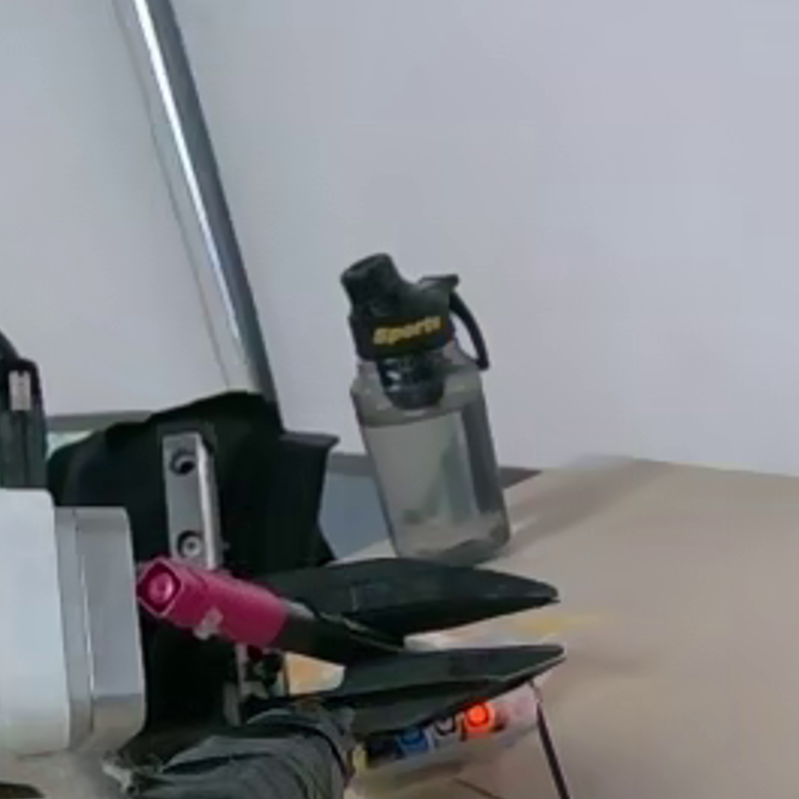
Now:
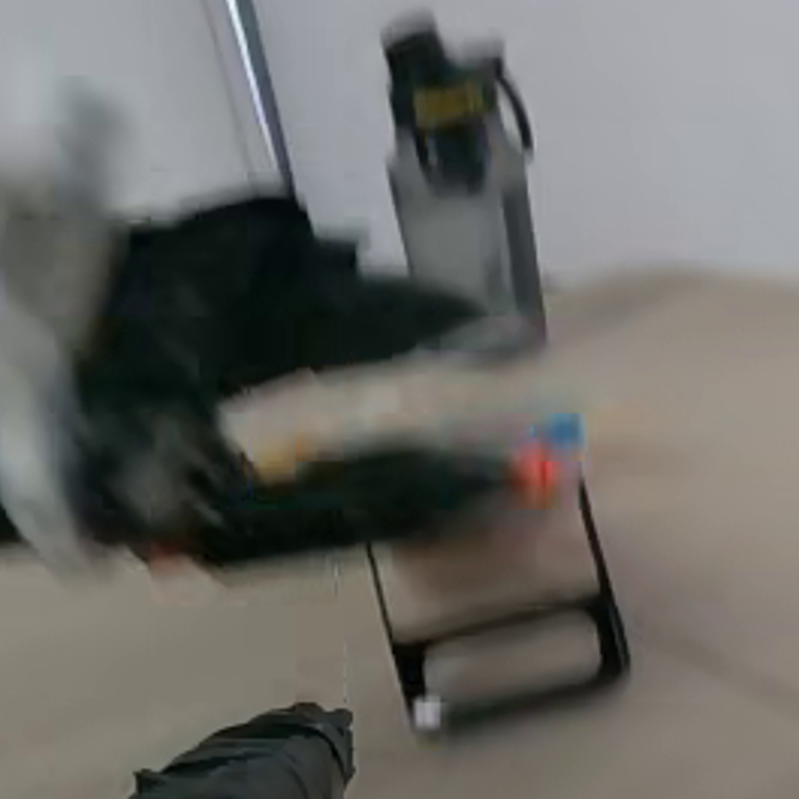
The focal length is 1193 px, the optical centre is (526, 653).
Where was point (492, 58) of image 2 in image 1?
[447, 291]
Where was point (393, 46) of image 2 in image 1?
[353, 283]
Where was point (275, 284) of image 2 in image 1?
moved
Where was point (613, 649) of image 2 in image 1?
out of view
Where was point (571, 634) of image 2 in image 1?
out of view
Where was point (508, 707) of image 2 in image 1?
out of view
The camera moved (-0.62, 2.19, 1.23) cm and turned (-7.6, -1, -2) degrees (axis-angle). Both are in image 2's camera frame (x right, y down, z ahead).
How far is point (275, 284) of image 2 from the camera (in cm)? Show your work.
Same point in image 1: it moved, so can't triangulate
Estimated depth ≈ 31.2 cm
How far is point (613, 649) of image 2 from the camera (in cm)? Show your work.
Same point in image 1: out of view, so can't triangulate
Estimated depth ≈ 37.4 cm
